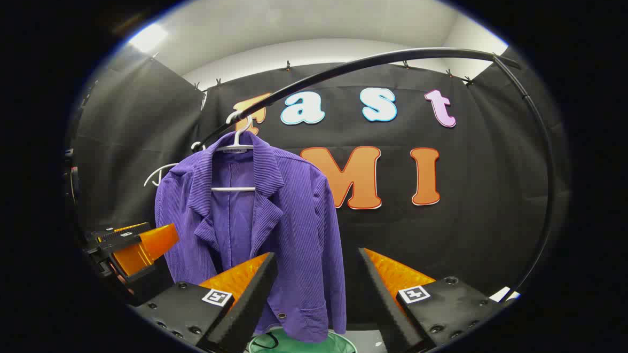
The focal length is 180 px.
The surface at (290, 60) is further than the surface at (261, 234) by how much in inches? Reply in plain English. Depth difference is 28.5 in.
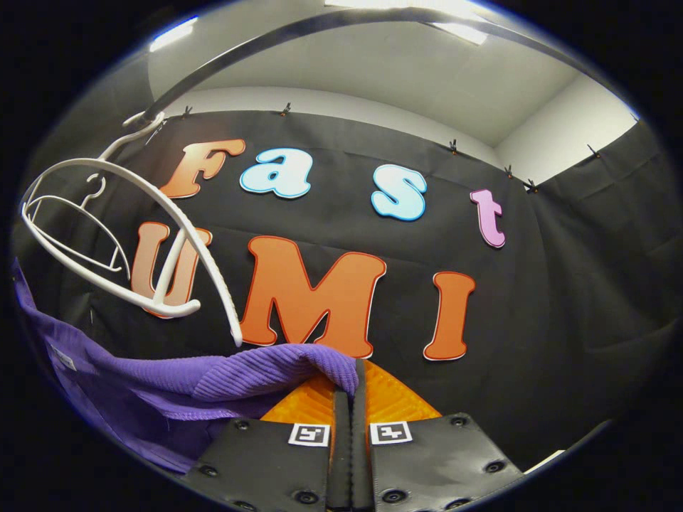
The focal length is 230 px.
The surface at (213, 229) is further than the surface at (180, 323) by how much in inches? Reply in plain English. Depth difference is 4.1 in.
